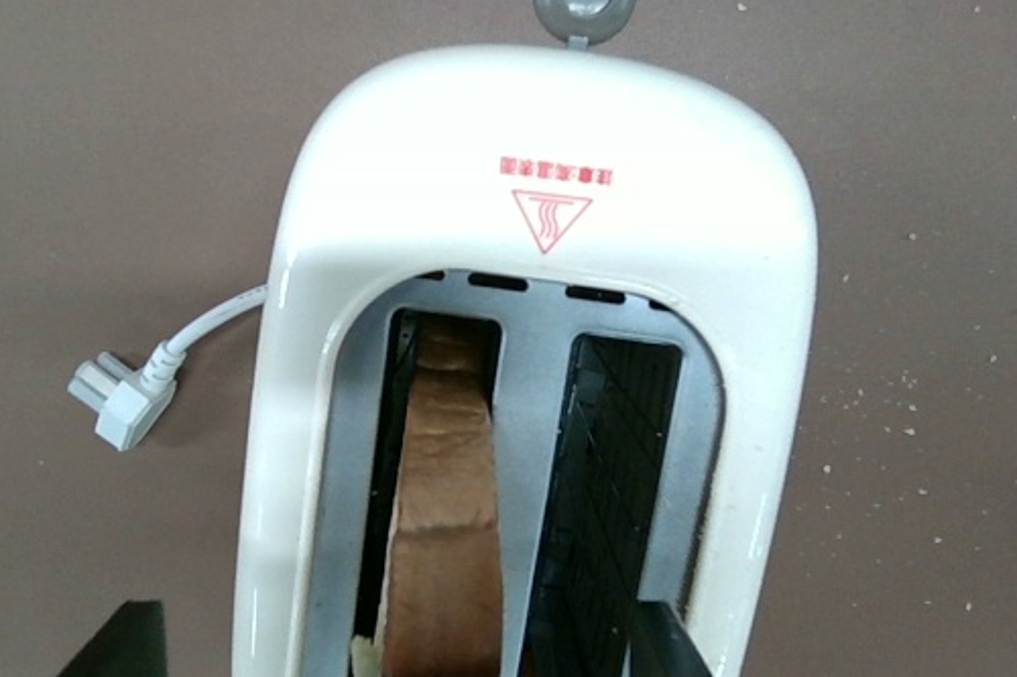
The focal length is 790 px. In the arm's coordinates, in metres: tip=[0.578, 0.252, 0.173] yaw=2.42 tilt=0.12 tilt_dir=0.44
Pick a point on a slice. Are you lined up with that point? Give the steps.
Slice: at (444, 537)
Going straight down, the gripper lands at: (400, 617)
Offset right in the image ≈ 0.010 m
Offset up in the image ≈ 0.029 m
Image right, in the arm's axes = (cos(yaw), sin(yaw)) = (cos(2.42), sin(2.42)) = (-0.751, 0.661)
Image up, in the arm's axes = (-sin(yaw), cos(yaw)) = (-0.661, -0.751)
Move = offset right · image right + offset up · image up = 0.010 · (-0.751, 0.661) + 0.029 · (-0.661, -0.751) = (-0.027, -0.015) m
Target = tip + move = (0.578, 0.252) + (-0.027, -0.015) = (0.551, 0.237) m
Distance to move = √((-0.027)² + (-0.015)²) = 0.031 m
Lined up (within 0.02 m)? 0.031 ≥ 0.02, so no
